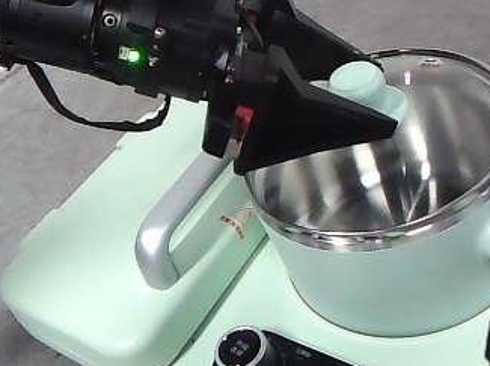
Question: left or right to line up w/ the steamer seen at (406,255)? Answer in JSON.
Answer: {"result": "right"}

Question: How far in front of the tool tip does the steamer seen at (406,255) sit along the approach axis, ignoring sideways offset? I need it in centimeters. Answer in JSON.
Answer: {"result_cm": 19.8}

